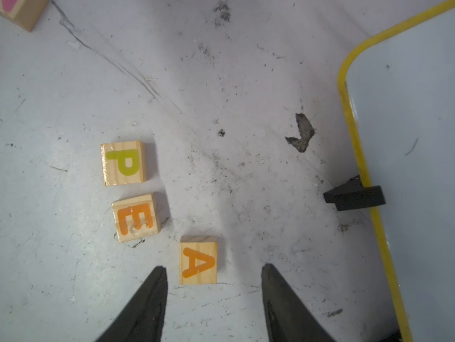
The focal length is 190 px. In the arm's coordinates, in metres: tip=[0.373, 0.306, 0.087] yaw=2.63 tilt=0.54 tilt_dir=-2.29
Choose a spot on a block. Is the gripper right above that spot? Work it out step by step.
Block: pixel (199, 260)
Where the gripper would land: (204, 241)
Gap right in the image ≈ -0.004 m
Gap up in the image ≈ -0.014 m
Image right, in the arm's axes = (cos(yaw), sin(yaw)) = (cos(2.63), sin(2.63)) = (-0.872, 0.490)
Image up, in the arm's axes = (-sin(yaw), cos(yaw)) = (-0.490, -0.872)
Move = gap right × image right + gap up × image up = -0.004 × (-0.872, 0.490) + (-0.014) × (-0.490, -0.872) = (0.010, 0.010) m
Goal = tip + move = (0.373, 0.306) + (0.010, 0.010) = (0.383, 0.316) m
Length of the move = √(0.010² + 0.010²) = 0.014 m
Lined up (within 0.02 m)? 0.014 < 0.02, so yes
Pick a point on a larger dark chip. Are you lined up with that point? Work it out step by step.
Larger dark chip: pixel (301, 133)
Where the gripper would land: (204, 241)
Gap right in the image ≈ 0.087 m
Gap up in the image ≈ 0.084 m
Image right, in the arm's axes = (cos(yaw), sin(yaw)) = (cos(2.63), sin(2.63)) = (-0.872, 0.490)
Image up, in the arm's axes = (-sin(yaw), cos(yaw)) = (-0.490, -0.872)
Move = gap right × image right + gap up × image up = 0.087 × (-0.872, 0.490) + 0.084 × (-0.490, -0.872) = (-0.117, -0.031) m
Goal = tip + move = (0.373, 0.306) + (-0.117, -0.031) = (0.256, 0.275) m
Length of the move = √((-0.117)² + (-0.031)²) = 0.121 m
Lined up (within 0.02 m)? 0.121 ≥ 0.02, so no
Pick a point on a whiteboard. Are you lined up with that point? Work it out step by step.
Whiteboard: pixel (429, 148)
Where the gripper would land: (204, 241)
Gap right in the image ≈ 0.150 m
Gap up in the image ≈ 0.066 m
Image right, in the arm's axes = (cos(yaw), sin(yaw)) = (cos(2.63), sin(2.63)) = (-0.872, 0.490)
Image up, in the arm's axes = (-sin(yaw), cos(yaw)) = (-0.490, -0.872)
Move = gap right × image right + gap up × image up = 0.150 × (-0.872, 0.490) + 0.066 × (-0.490, -0.872) = (-0.163, 0.016) m
Goal = tip + move = (0.373, 0.306) + (-0.163, 0.016) = (0.210, 0.322) m
Length of the move = √((-0.163)² + 0.016²) = 0.164 m
Lined up (within 0.02 m)? 0.164 ≥ 0.02, so no
